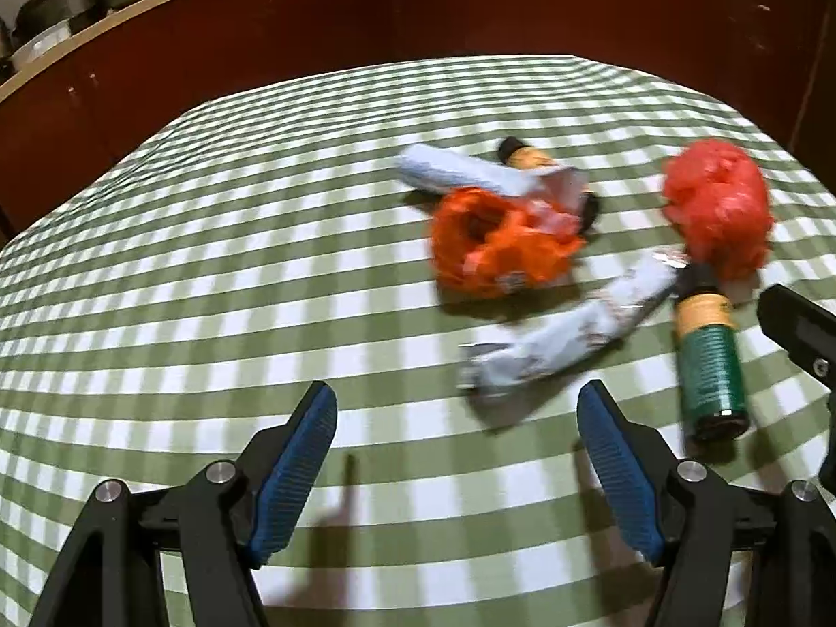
Does the width of the orange bag @ [493, 246] exceed 2 cm? Reply YES or NO.
Answer: YES.
Estimate the physical length of the orange bag @ [493, 246] from the picture. No need to be exact.
Answer: About 6 cm.
What depth does the camera see the orange bag @ [493, 246] at? No need to be exact.
Answer: About 16 cm.
